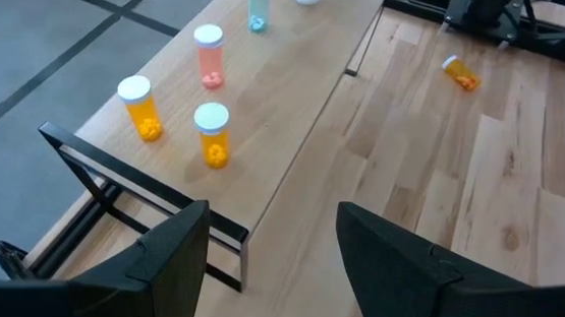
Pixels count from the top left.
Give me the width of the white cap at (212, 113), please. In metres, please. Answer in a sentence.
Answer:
The width across the white cap at (212, 113) works out to 0.025 m.
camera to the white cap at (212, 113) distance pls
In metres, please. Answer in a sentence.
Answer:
The white cap at (212, 113) has a depth from the camera of 0.251 m.
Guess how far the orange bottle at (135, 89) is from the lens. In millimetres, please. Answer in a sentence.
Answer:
Looking through the camera, the orange bottle at (135, 89) is about 265 mm away.
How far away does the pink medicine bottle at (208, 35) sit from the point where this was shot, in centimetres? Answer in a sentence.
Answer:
The estimated depth of the pink medicine bottle at (208, 35) from the camera is 30.2 cm.
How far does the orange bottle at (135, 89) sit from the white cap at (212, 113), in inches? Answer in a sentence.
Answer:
Between the white cap at (212, 113) and the orange bottle at (135, 89), the distance is 2.7 in.
